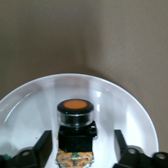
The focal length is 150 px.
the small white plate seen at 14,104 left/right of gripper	left
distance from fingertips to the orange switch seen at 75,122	4.5 cm
